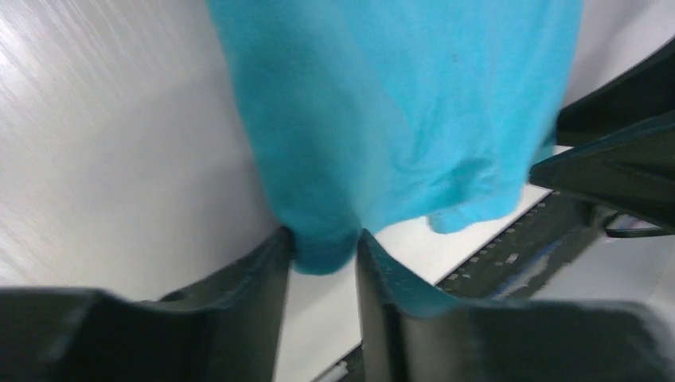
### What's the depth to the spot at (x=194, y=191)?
4.8 in

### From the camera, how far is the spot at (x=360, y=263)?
4.7 in

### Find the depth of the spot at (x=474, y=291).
10.7 in

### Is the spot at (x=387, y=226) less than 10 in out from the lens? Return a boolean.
true

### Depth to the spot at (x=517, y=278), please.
12.0 in

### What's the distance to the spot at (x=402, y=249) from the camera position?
8.0 in

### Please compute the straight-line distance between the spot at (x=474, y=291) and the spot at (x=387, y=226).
5.6 in

